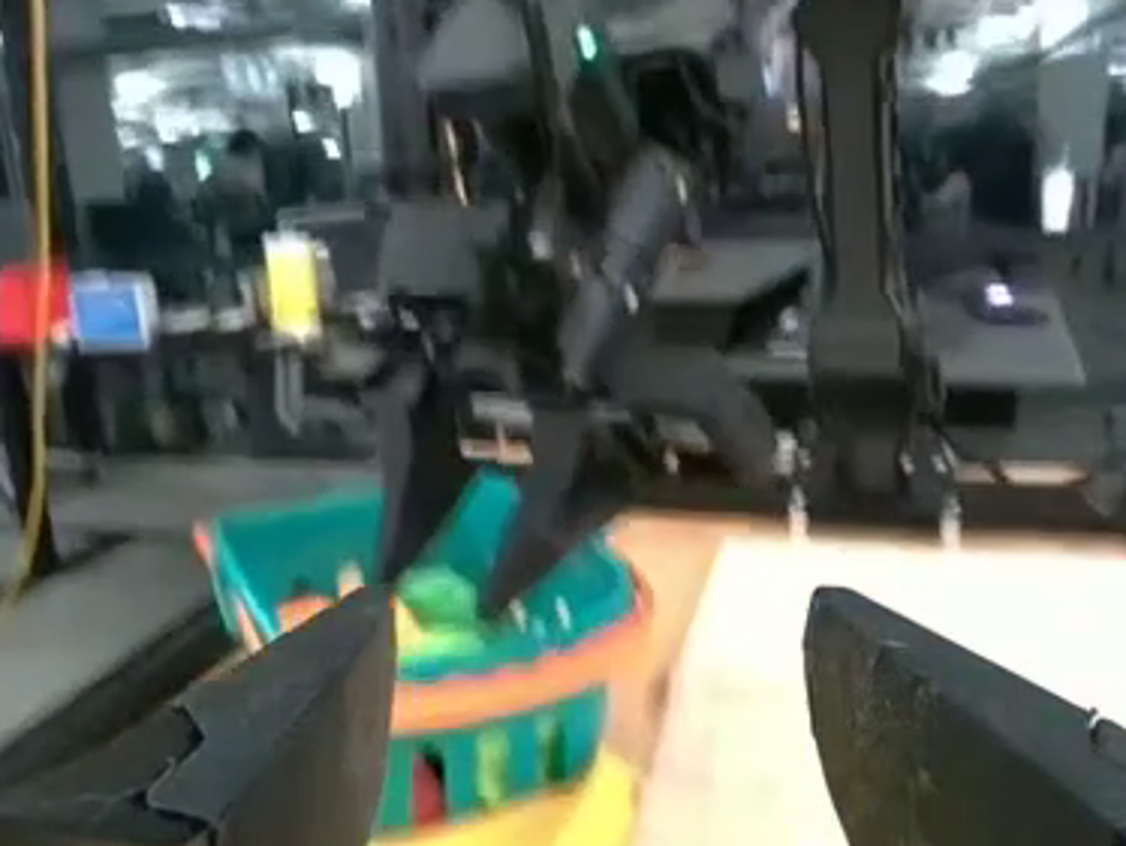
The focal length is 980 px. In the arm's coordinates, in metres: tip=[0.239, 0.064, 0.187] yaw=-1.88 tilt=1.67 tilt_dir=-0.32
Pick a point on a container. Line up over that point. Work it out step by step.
Container: at (447, 712)
Spot straight below the gripper: below the picture
Offset right in the picture ≈ -0.041 m
Offset up in the picture ≈ 0.235 m
Picture right, in the arm's axes = (cos(yaw), sin(yaw)) = (cos(-1.88), sin(-1.88)) = (-0.304, -0.953)
Picture up, in the arm's axes = (-sin(yaw), cos(yaw)) = (0.953, -0.304)
Move = offset right * picture right + offset up * picture up = -0.041 * (-0.304, -0.953) + 0.235 * (0.953, -0.304) = (0.236, -0.032) m
New position = tip + move = (0.239, 0.064) + (0.236, -0.032) = (0.475, 0.032) m
Distance to move = sqrt(0.236^2 + (-0.032)^2) = 0.238 m
Lined up to begin with (within 0.02 m)? 0.238 >= 0.02, so no
